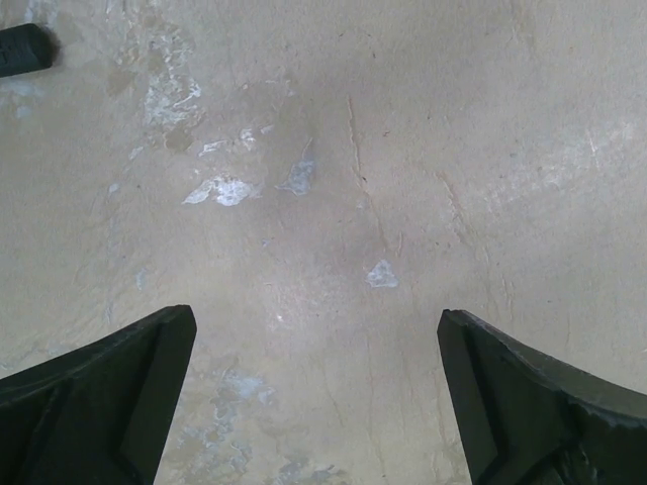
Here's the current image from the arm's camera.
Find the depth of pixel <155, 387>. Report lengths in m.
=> ~0.116 m
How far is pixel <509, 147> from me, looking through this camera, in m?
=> ~0.212 m
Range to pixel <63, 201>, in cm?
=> ~23.1 cm
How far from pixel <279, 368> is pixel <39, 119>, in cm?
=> ~18.3 cm
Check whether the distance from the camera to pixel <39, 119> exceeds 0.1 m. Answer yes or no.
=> Yes
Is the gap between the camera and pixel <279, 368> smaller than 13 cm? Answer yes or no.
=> No
